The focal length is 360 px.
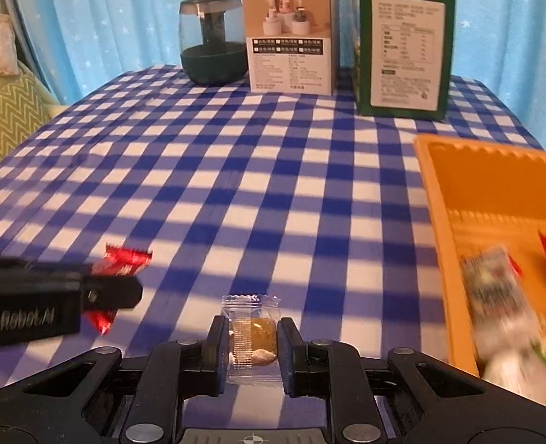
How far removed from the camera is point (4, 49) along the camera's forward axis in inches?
39.12

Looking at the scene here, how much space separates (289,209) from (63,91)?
1.337 meters

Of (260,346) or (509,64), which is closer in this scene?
(260,346)

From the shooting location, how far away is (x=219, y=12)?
552mm

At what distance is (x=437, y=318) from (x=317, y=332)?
0.086 meters

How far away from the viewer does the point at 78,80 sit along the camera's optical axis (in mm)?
1160

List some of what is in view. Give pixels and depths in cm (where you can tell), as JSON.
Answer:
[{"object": "ridged orange plastic bin", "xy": [501, 182], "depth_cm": 29.5}, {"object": "clear plastic sachet", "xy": [252, 336]}]

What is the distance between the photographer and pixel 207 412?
193 mm

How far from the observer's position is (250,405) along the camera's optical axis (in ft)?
0.643

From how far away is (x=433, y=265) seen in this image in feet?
0.890

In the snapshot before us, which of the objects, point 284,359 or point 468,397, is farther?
point 284,359

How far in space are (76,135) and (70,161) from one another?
84 millimetres

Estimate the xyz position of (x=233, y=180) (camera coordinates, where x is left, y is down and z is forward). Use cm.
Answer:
(4.0, -4.2, 37.3)

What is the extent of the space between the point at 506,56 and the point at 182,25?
25.31 inches

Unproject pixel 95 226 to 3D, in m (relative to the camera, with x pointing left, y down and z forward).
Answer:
(0.172, 0.003, 0.332)

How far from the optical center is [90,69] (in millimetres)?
1129

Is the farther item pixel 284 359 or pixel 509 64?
pixel 509 64

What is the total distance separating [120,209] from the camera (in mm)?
349
